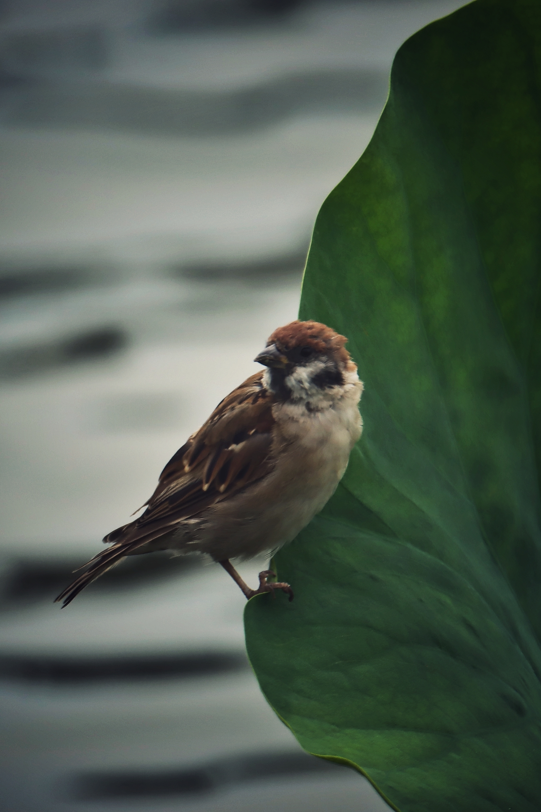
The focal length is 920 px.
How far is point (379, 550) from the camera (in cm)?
24.8
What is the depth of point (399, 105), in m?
0.236
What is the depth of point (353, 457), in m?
0.253
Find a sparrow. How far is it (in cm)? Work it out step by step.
Location: (253, 462)
Edges: (63, 606), (350, 357)
Apparent size = √((350 − 63)² + (606 − 357)²) = 380 px
True size ≈ 11.7 cm
Depth = focal length × true size / apparent size = 920 × 11.7 / 380 = 28.3 cm
